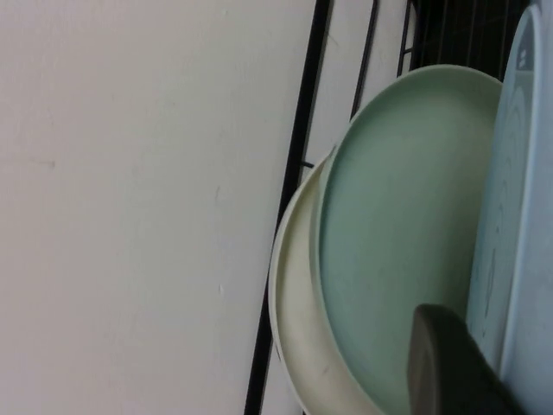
How far is pixel (545, 391) from where the picture was taken?
Roughly 9.5 cm.
how far away is pixel (439, 380) from the camera in this shot
Roughly 8.2 cm.
What is the distance between the camera and pixel (470, 384)?
Roughly 8.0 cm.
